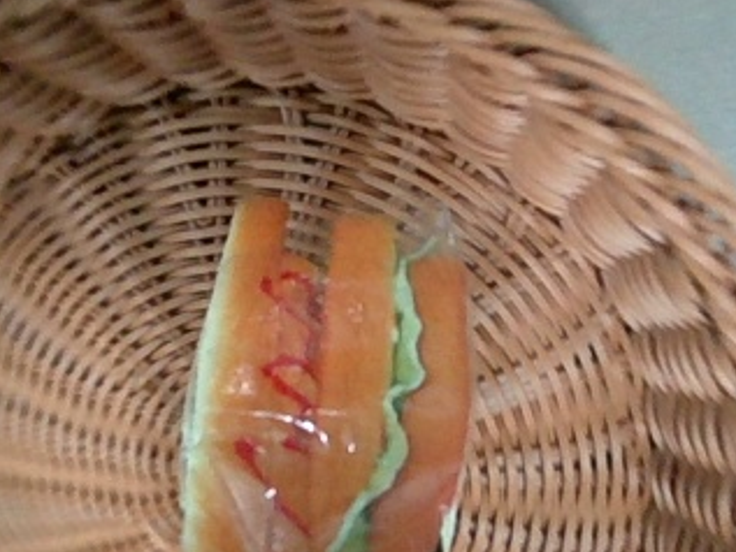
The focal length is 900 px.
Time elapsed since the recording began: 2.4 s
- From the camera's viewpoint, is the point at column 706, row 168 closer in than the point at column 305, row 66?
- yes
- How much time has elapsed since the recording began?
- The elapsed time is 2.4 seconds.
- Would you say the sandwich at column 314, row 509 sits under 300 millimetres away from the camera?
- yes
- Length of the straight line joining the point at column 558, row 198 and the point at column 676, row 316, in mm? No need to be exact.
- 41 millimetres
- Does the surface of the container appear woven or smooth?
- Woven.
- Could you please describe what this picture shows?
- The picture shows a woven basket holding an orange-brown, sandwich-like item with wavy green edging and a red squiggle, covered in clear plastic.
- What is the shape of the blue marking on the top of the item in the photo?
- The marking is red, and it is a squiggle.
